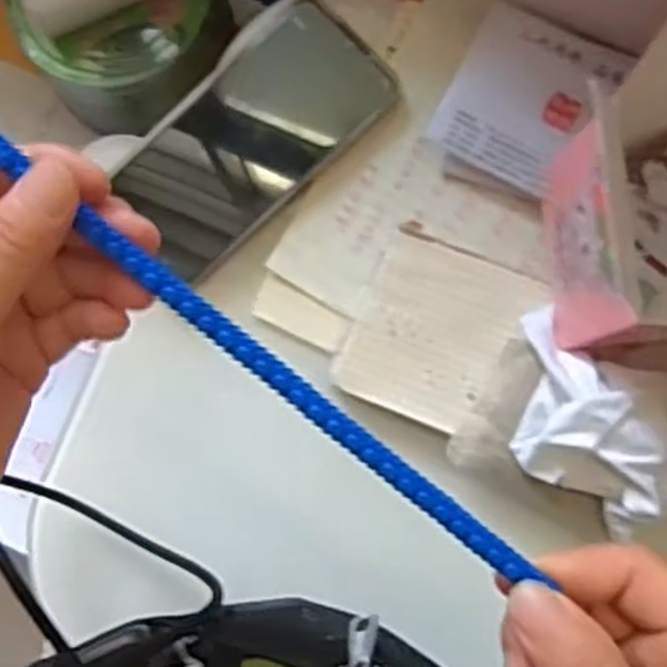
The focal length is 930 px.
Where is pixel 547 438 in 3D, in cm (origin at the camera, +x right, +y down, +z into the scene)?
(9.4, 4.7, 42.6)

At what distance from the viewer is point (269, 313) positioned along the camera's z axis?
487 millimetres

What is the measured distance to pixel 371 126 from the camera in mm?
497

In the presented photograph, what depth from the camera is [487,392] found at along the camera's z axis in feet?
1.521

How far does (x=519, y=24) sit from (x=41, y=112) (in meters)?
0.381

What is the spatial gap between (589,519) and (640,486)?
0.113 ft

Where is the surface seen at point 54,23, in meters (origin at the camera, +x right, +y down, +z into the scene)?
(-0.175, -0.193, 0.576)

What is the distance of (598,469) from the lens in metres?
0.435

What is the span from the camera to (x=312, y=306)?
49.0 centimetres

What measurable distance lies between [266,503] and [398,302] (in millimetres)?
151

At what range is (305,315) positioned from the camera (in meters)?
0.489

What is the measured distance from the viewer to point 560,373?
44.6cm

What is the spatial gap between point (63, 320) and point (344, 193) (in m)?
0.227

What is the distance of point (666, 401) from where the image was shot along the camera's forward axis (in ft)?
1.431

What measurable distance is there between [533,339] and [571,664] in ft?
0.683

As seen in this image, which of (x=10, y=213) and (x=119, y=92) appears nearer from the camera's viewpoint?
(x=10, y=213)

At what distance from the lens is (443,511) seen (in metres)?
0.282

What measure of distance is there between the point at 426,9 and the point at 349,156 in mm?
85

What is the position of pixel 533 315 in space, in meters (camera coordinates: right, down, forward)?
(0.095, -0.009, 0.467)
